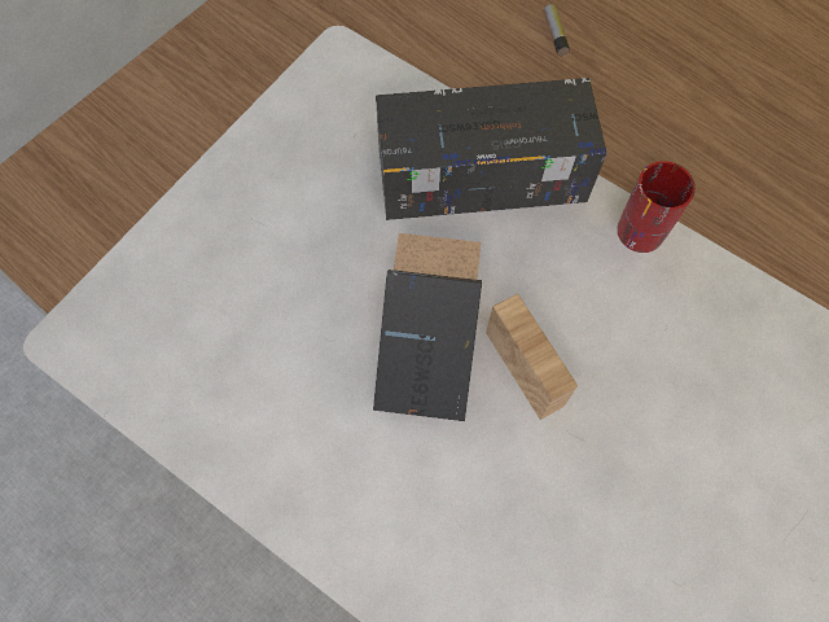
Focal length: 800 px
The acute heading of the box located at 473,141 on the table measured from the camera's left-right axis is 6°.
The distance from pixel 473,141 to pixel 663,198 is 0.141 metres.
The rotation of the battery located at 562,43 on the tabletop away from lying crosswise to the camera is 80°.
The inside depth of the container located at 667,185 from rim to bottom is 0.060 metres.
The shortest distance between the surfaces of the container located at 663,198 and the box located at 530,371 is 0.101 metres.
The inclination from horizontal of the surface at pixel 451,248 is 0°.
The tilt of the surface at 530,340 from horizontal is 0°.
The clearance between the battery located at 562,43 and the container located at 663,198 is 0.146 metres.
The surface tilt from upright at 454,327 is 56°.
